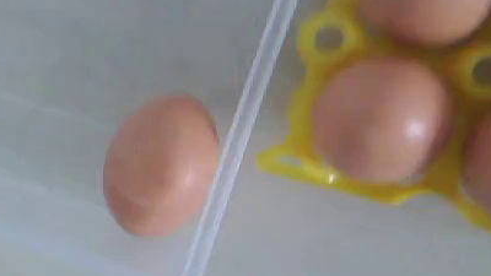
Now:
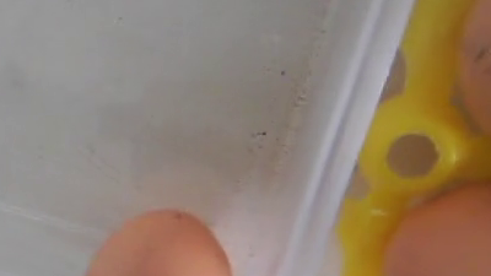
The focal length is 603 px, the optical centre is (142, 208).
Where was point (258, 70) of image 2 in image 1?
[249, 8]
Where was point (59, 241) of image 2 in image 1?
[96, 135]
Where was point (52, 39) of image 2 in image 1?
out of view
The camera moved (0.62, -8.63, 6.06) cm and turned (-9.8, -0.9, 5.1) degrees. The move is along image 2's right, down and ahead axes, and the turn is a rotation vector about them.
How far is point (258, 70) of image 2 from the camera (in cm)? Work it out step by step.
Same point in image 1: (249, 8)
Lens distortion: small
Corrected for the turn = (249, 8) rotated by (9.8, 0.9, -5.1) degrees = (243, -126)
Shift in y = -126 - 70 = -196 px
Pixels from centre = -126 - 208 = -334 px
Depth = (focal length × move down - pixels from centre × move ahead) / shift = (603 × (-8.63) - (-334) × 6.06) / (-196) = (-5203.89 - (-2024.04)) / (-196) = -3179.85 / (-196) = 16.2 cm
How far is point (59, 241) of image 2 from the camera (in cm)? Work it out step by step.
Same point in image 1: (96, 135)
Lens distortion: small
Corrected for the turn = (96, 135) rotated by (9.8, 0.9, -5.1) degrees = (93, 32)
Shift in y = 32 - 241 = -209 px
Pixels from centre = 32 - 208 = -176 px
Depth = (focal length × move down - pixels from centre × move ahead) / shift = (603 × (-8.63) - (-176) × 6.06) / (-209) = (-5203.89 - (-1066.56)) / (-209) = -4137.33 / (-209) = 19.8 cm
